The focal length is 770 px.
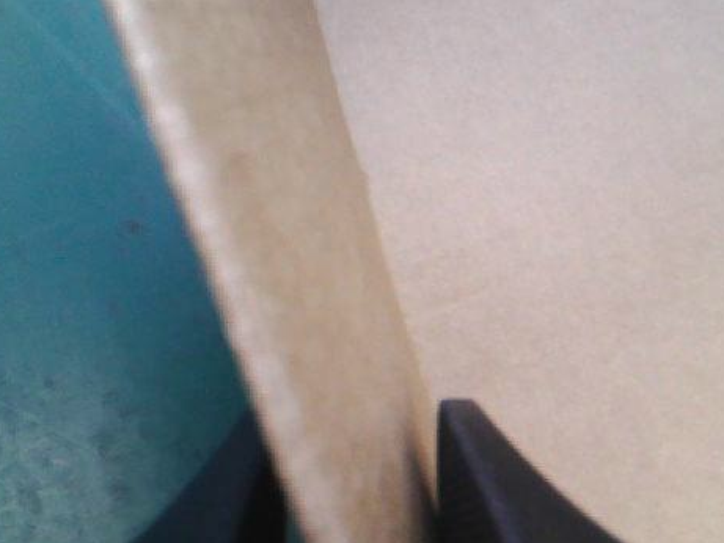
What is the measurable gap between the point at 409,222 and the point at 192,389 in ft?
0.217

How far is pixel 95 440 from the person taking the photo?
0.189m

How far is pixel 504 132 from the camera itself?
182 mm

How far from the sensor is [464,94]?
0.594ft

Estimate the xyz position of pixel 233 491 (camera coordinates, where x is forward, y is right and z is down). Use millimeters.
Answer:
(91, -15, 26)

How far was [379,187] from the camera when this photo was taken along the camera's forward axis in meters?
0.182

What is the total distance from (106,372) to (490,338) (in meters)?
0.093

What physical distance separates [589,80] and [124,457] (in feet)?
0.468

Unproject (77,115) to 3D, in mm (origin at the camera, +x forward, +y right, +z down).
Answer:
(183, -67, -37)

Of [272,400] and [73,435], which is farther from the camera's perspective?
[73,435]

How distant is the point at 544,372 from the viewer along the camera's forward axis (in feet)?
0.612

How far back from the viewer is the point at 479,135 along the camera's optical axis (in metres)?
0.182

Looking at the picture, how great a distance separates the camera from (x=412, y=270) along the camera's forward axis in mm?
184

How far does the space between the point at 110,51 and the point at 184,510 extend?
0.129 meters

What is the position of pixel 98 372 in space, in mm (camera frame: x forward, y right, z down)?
(188, -64, 24)

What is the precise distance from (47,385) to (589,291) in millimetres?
132

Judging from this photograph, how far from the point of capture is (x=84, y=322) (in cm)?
18.7

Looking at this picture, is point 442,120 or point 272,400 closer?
point 272,400

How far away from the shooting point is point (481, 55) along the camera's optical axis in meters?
0.180
